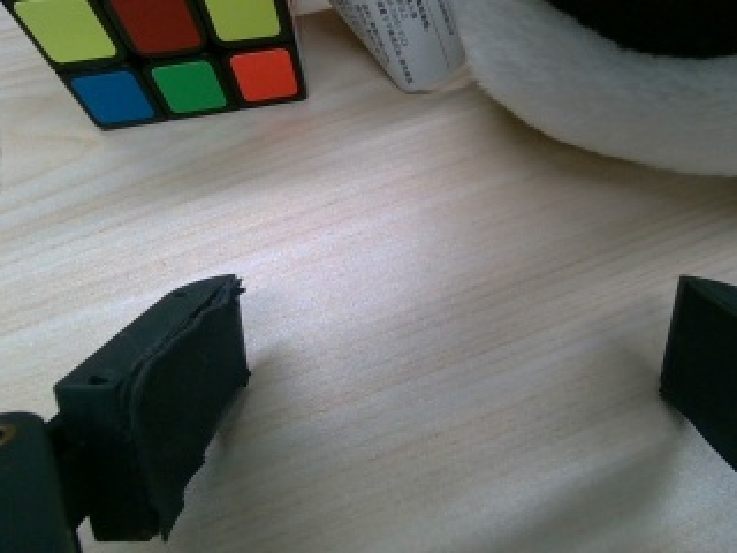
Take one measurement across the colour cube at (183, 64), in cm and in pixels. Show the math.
Physical size ≈ 5.6 cm
Edges: (51, 64), (300, 64)
Apparent size = 300 − 51 = 249 px
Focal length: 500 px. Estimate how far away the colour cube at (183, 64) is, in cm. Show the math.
Depth = focal length × physical size / apparent size = 500 × 5.6 / 249 = 11.2 cm
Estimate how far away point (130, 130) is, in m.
0.13
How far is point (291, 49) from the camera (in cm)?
12.1
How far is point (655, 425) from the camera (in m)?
0.10
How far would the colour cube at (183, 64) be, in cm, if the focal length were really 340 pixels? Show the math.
Depth = focal length × physical size / apparent size = 340 × 5.6 / 249 = 7.6 cm
